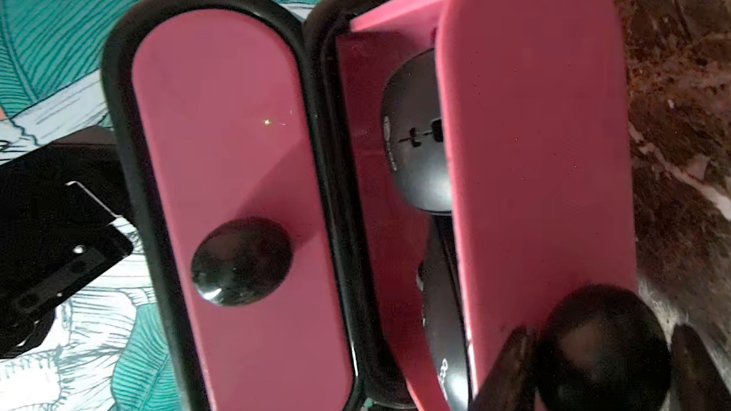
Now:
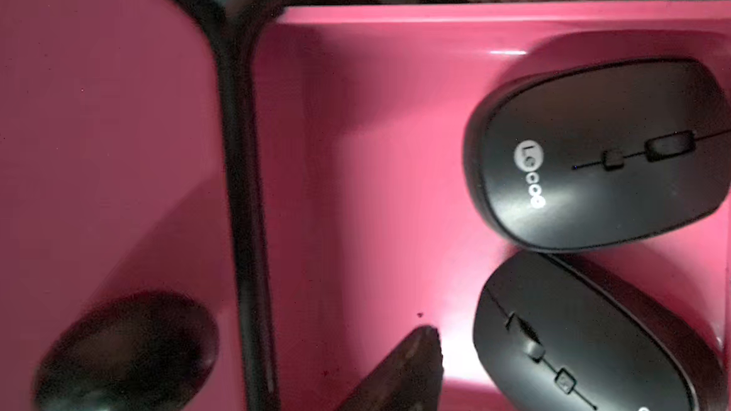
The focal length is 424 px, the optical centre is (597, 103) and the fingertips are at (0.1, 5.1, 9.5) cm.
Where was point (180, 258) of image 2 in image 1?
[287, 197]
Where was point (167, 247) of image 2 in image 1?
[278, 187]
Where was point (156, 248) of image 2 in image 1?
[269, 188]
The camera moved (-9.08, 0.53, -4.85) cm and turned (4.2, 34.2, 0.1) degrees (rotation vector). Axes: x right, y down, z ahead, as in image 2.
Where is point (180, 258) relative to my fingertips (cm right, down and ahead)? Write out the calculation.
Match in image 1: (287, 197)
Lens distortion: small
With the camera's turn undone = (287, 197) rotated by (-4.2, -34.2, -0.1) degrees = (-638, 397)
Disparity in x = -638 - 180 = -818 px
Pixels from centre = -638 - 597 = -1235 px
Depth = (focal length * move right - pixels from centre * move ahead) / disparity = (424 * (-9.08) - (-1235) * (-4.85)) / (-818) = (-3849.92 - 5989.75) / (-818) = -9839.67 / (-818) = 12.0 cm
Right of the camera: about -11.9 cm
Down from the camera: about 4.1 cm
From the fingertips = (right, down, depth) - fingertips = (-11.9, 4.1, 12.0) - (0.1, 5.1, 9.5) = (-12.0, -1.0, 2.5) cm
Between the fingers? no
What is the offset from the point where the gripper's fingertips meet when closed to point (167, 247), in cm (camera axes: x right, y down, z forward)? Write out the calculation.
Match in image 1: (278, 187)
Lens distortion: small
With the camera's turn undone = (278, 187) rotated by (-4.2, -34.2, -0.1) degrees = (-690, 378)
Disparity in x = -690 - 167 = -857 px
Pixels from centre = -690 - 597 = -1287 px
Depth = (focal length * move right - pixels from centre * move ahead) / disparity = (424 * (-9.08) - (-1287) * (-4.85)) / (-857) = (-3849.92 - 6241.95) / (-857) = -10091.87 / (-857) = 11.8 cm
Right of the camera: about -12.0 cm
Down from the camera: about 3.7 cm
From the fingertips = (right, down, depth) - fingertips = (-12.0, 3.7, 11.8) - (0.1, 5.1, 9.5) = (-12.1, -1.4, 2.3) cm
Between the fingers? no
